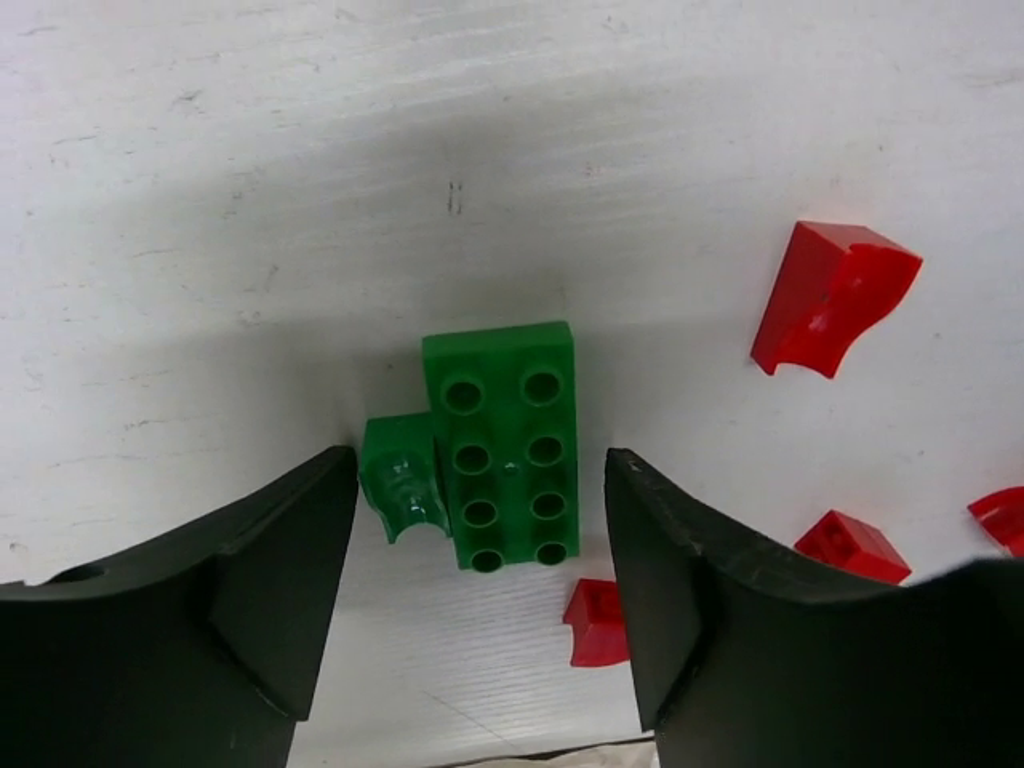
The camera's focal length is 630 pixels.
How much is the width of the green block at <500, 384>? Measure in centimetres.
Close to 3.0 cm.
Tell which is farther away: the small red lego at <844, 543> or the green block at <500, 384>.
The small red lego, it's more distant.
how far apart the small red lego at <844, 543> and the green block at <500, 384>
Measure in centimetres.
About 10.6 cm, straight-line.
